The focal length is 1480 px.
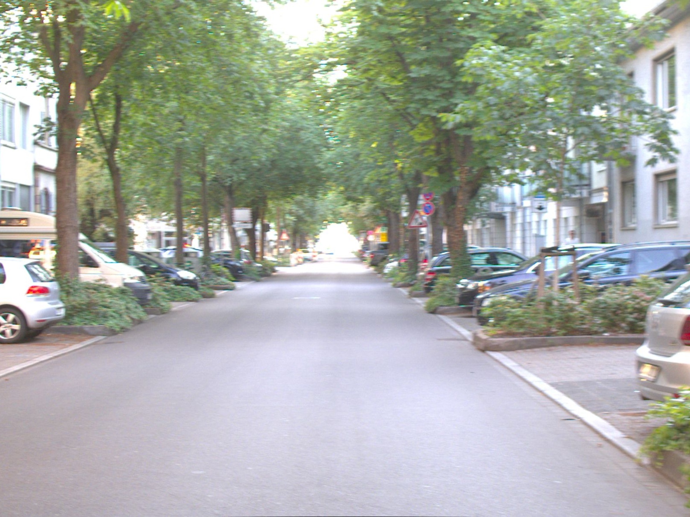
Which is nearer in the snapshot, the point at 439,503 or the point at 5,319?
the point at 439,503

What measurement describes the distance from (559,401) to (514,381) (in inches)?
89.2

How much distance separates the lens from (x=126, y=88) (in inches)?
1368

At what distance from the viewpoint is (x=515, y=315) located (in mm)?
22392

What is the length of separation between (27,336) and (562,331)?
29.8 feet

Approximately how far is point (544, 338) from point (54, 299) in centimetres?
877

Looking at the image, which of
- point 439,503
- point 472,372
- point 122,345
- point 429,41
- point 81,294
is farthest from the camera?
point 429,41

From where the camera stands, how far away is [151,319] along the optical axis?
3162 centimetres

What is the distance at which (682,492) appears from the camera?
9.57 m

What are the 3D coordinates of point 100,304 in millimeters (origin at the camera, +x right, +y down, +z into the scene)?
(-4706, 874, 28383)

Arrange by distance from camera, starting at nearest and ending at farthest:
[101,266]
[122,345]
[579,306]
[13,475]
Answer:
[13,475] < [579,306] < [122,345] < [101,266]

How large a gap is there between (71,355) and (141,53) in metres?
8.78

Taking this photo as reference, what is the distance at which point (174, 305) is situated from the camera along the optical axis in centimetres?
3611

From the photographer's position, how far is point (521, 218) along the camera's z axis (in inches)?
3095

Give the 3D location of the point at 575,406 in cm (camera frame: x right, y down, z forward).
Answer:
(225, 143, 1442)

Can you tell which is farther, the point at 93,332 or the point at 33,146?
the point at 33,146

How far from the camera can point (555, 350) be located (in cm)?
2158

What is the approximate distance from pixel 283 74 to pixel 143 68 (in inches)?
543

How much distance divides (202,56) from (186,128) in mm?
6717

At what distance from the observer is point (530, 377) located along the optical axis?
59.3 ft

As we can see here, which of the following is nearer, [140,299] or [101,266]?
[140,299]

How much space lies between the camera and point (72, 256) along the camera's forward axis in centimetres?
2969

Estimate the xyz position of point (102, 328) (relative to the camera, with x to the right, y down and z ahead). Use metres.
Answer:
(-4.55, 1.30, 27.70)
